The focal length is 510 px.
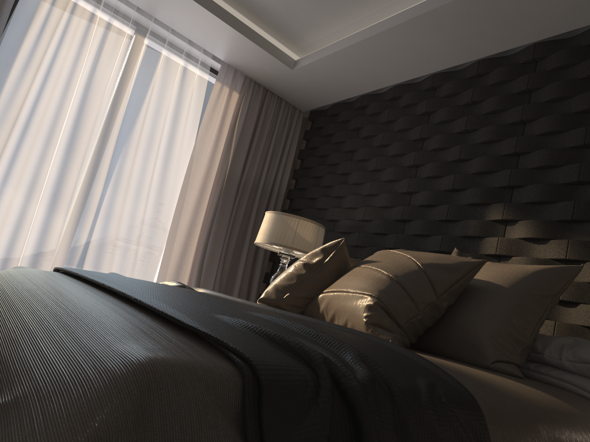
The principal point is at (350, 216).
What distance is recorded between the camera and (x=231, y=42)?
3.94 metres

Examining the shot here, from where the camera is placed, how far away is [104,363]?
692 mm

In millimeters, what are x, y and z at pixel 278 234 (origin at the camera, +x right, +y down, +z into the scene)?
(-468, 120, 3283)

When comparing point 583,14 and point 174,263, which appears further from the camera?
point 174,263

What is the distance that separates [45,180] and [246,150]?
1592mm

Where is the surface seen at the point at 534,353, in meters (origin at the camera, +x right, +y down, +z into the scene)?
(0.71, 0.53, 1.94)

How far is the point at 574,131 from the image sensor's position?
262 centimetres

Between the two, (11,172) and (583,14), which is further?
(11,172)

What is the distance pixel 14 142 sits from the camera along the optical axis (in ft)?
10.8

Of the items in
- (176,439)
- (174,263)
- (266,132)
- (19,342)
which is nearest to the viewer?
(176,439)

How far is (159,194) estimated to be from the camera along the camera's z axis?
13.1ft

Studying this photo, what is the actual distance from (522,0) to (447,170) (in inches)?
41.6

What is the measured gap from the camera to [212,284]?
4.20 m

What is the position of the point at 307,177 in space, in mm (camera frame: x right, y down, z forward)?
(-383, -344, 4537)

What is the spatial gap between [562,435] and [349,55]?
3.02 meters

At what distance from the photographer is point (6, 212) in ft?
10.6

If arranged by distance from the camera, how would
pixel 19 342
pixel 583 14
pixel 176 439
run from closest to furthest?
1. pixel 176 439
2. pixel 19 342
3. pixel 583 14

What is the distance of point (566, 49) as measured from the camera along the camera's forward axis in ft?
9.20

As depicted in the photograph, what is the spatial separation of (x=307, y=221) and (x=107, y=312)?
2.37m

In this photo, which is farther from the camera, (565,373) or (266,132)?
(266,132)

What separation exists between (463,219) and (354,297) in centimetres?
136

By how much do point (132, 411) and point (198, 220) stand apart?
3.65 m

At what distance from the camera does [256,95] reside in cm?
457
